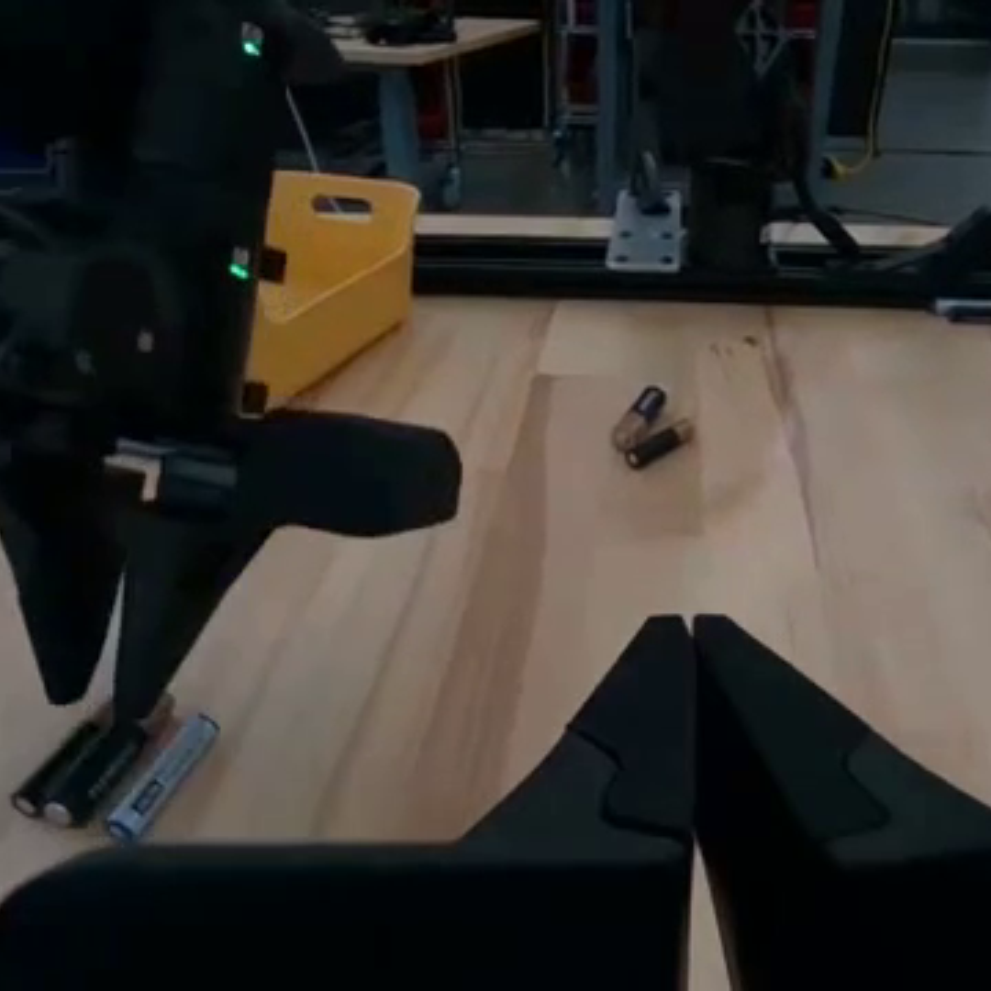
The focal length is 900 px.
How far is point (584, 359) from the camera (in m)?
0.529
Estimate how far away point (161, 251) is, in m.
0.226
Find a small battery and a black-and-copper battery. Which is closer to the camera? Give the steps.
Small battery: pixel (670, 439), depth ≈ 43.7 cm
Black-and-copper battery: pixel (83, 785), depth ≈ 26.4 cm
Depths: 26.4 < 43.7
Answer: black-and-copper battery
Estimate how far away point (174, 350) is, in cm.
23.1
